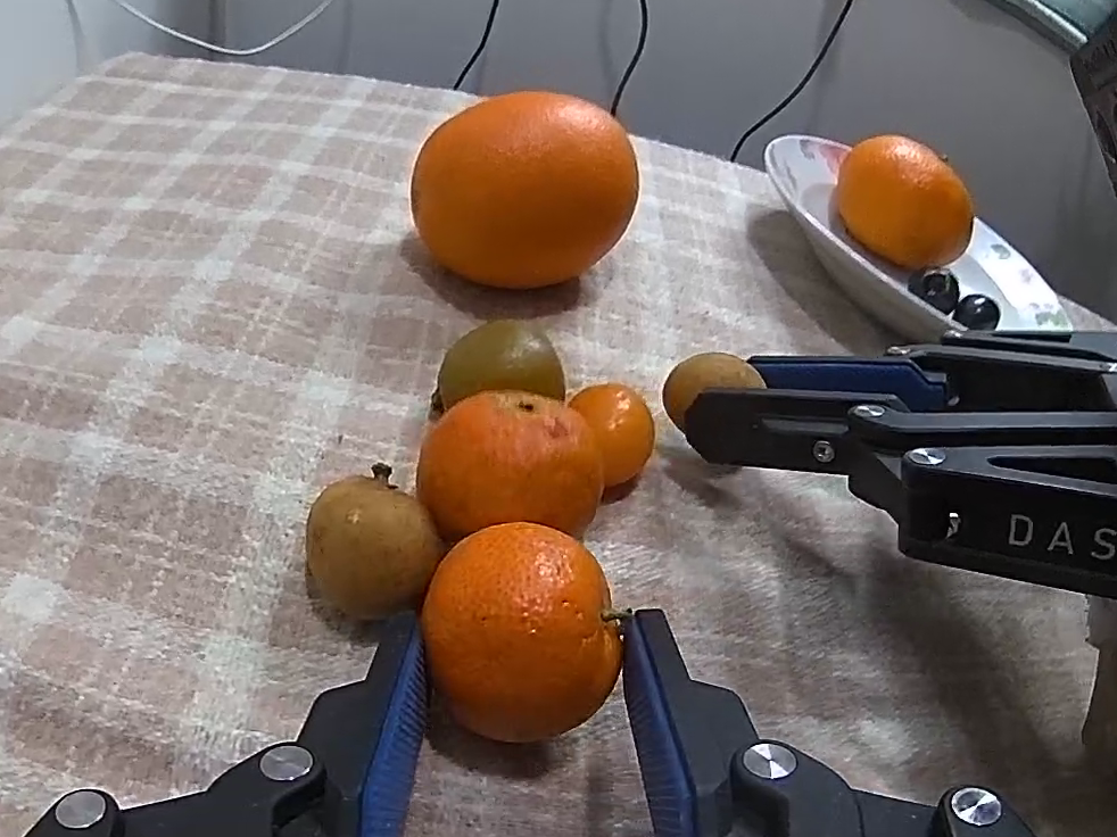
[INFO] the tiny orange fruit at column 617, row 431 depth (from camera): 16 cm
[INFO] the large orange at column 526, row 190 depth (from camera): 19 cm
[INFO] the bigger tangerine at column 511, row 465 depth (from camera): 13 cm
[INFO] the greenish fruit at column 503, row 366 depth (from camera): 17 cm
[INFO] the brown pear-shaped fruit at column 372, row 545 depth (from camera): 12 cm
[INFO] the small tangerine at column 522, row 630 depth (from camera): 10 cm
